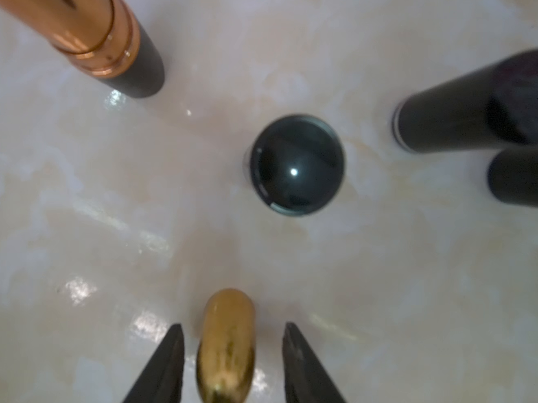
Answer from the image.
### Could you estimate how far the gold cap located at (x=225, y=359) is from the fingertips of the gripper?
About 22 millimetres.

